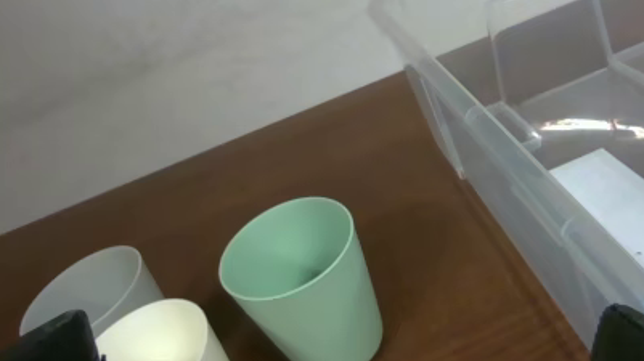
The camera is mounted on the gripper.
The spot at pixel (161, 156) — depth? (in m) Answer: Looks like 0.644 m.
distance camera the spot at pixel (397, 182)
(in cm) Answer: About 43.8 cm from the camera.
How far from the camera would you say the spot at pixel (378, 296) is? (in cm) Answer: Around 34.2 cm.
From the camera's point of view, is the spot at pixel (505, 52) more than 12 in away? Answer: Yes
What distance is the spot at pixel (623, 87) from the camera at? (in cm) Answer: About 41.0 cm.
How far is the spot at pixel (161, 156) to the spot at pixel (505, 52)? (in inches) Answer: About 16.5 in.
